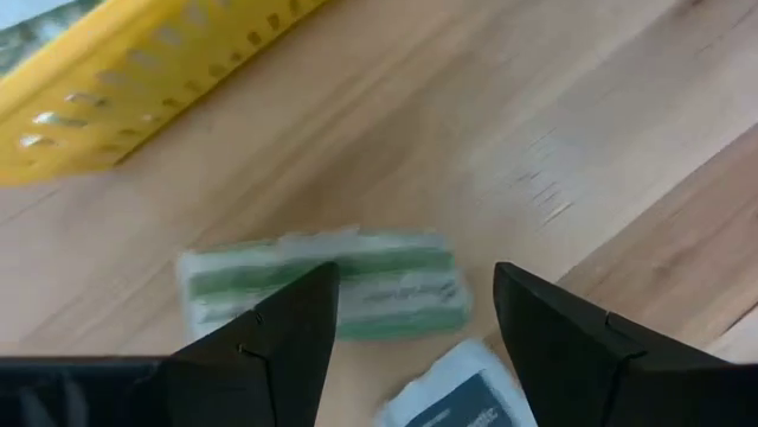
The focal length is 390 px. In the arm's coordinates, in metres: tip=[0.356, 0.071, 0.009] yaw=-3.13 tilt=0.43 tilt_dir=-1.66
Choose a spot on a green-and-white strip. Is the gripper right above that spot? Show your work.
Green-and-white strip: pixel (391, 275)
Spot straight below the gripper: (416, 282)
Offset right in the picture ≈ -0.007 m
Offset up in the picture ≈ 0.002 m
Picture right, in the arm's axes = (cos(yaw), sin(yaw)) = (cos(-3.13), sin(-3.13)) = (-1.000, -0.012)
Picture up, in the arm's axes = (-sin(yaw), cos(yaw)) = (0.012, -1.000)
Move = offset right · picture right + offset up · picture up = -0.007 · (-1.000, -0.012) + 0.002 · (0.012, -1.000) = (0.007, -0.002) m
Target = tip + move = (0.356, 0.071) + (0.007, -0.002) = (0.363, 0.069) m
Length of the move = √(0.007² + (-0.002)²) = 0.007 m
Lined up (within 0.02 m)? 0.007 < 0.02, so yes
